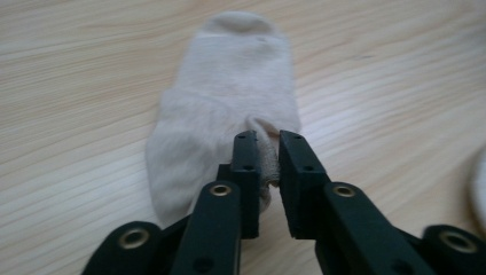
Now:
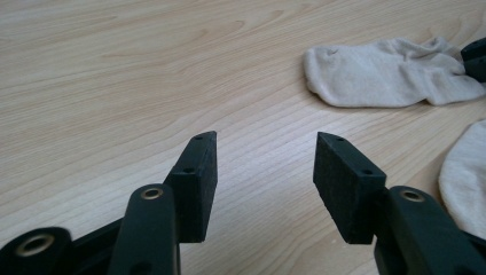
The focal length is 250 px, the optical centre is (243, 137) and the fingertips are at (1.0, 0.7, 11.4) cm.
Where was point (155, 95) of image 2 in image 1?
[139, 73]
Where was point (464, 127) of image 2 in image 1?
out of view
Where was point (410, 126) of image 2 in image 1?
[440, 118]
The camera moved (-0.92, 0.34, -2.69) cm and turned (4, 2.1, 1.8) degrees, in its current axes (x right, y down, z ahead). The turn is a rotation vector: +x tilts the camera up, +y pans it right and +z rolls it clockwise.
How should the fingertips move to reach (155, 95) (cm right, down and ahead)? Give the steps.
Match in image 1: (139, 73)
Lens distortion: small
Without the rotation = (139, 73) rotated by (-4, -2.1, -1.8) degrees = (128, 94)
Shift in x = 128 - 155 = -27 px
Pixels from centre = 128 - 243 = -115 px
Depth = (focal length * move right - pixels from centre * move ahead) / shift = (250 * (-0.92) - (-115) * (-2.69)) / (-27) = (-230 - 309.35) / (-27) = -539.35 / (-27) = 20.0 cm
Right of the camera = (x - centre x) * depth / focal length = (155 - 243) * 20.0 / 250 = -7.0 cm
Down from the camera = (y - centre y) * depth / focal length = (95 - 137) * 20.0 / 250 = -3.4 cm
Offset = (right, down, depth) - fingertips = (-7.0, -3.4, 20.0) - (1.0, 0.7, 11.4) = (-8.0, -4.1, 8.6) cm
Between the fingers? no
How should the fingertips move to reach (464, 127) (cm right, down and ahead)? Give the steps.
Match in image 1: out of view, so can't triangulate
Depth ~ 19.9 cm
Right of the camera ~ 17.9 cm
Down from the camera ~ -0.8 cm
Offset = (right, down, depth) - fingertips = (17.9, -0.8, 19.9) - (1.0, 0.7, 11.4) = (16.9, -1.5, 8.5) cm
Between the fingers? no
